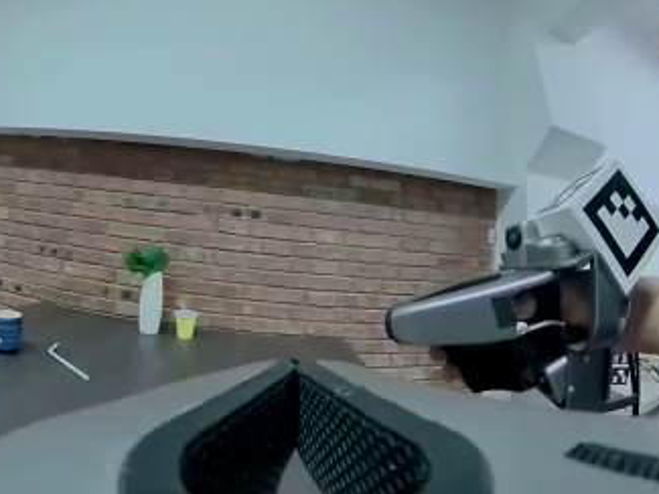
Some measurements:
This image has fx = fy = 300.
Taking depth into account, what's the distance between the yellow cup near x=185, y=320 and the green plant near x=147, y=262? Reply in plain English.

Close to 0.233 metres.

